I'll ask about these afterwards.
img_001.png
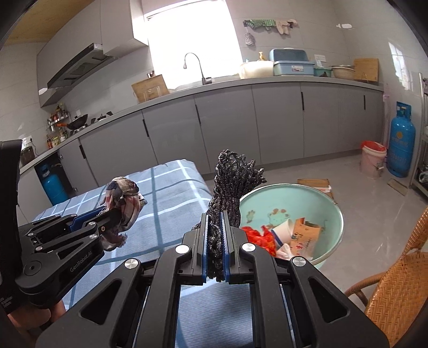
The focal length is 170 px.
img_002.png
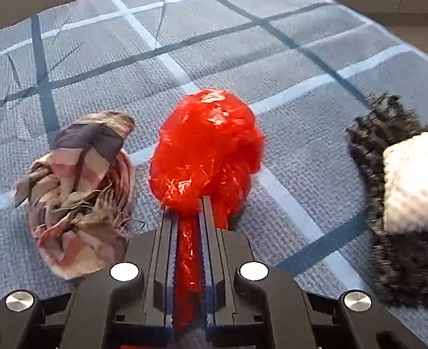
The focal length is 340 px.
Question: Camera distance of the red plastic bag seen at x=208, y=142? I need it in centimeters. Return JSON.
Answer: {"estimate_cm": 13.4}

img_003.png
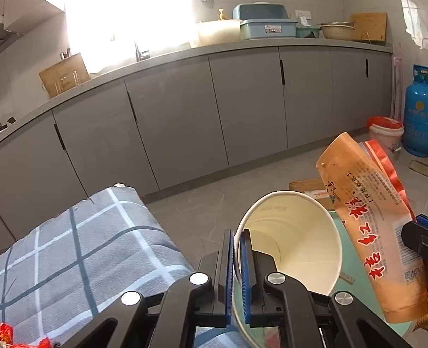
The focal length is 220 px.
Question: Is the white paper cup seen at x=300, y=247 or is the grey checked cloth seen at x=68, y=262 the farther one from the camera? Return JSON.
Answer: {"estimate": "grey checked cloth"}

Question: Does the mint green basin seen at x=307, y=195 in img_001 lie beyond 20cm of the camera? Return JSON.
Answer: {"estimate": true}

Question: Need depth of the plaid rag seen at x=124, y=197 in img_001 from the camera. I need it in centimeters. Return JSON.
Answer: {"estimate_cm": 16.2}

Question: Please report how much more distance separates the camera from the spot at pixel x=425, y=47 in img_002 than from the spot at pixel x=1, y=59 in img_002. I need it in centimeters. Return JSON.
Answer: {"estimate_cm": 87.2}

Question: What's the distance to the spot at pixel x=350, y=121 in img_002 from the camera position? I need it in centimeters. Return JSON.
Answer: {"estimate_cm": 21.4}

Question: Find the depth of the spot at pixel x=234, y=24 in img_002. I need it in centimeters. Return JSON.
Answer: {"estimate_cm": 30.3}

